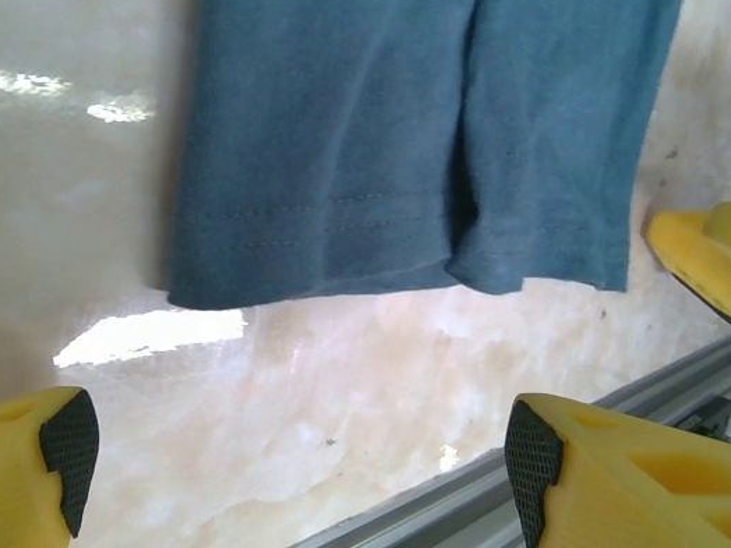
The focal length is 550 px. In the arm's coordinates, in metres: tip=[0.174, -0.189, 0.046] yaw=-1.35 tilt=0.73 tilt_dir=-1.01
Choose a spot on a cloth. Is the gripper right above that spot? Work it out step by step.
Cloth: pixel (431, 59)
Spot straight below the gripper: (196, 345)
Error right in the image ≈ 0.068 m
Error up in the image ≈ 0.063 m
Image right, in the arm's axes = (cos(yaw), sin(yaw)) = (cos(-1.35), sin(-1.35)) = (0.219, -0.976)
Image up, in the arm's axes = (-sin(yaw), cos(yaw)) = (0.976, 0.219)
Move = error right × image right + error up × image up = 0.068 × (0.219, -0.976) + 0.063 × (0.976, 0.219) = (0.076, -0.053) m
New position = tip + move = (0.174, -0.189) + (0.076, -0.053) = (0.250, -0.242) m
Distance to move = √(0.076² + (-0.053)²) = 0.093 m
Lined up (within 0.02 m)? 0.093 ≥ 0.02, so no
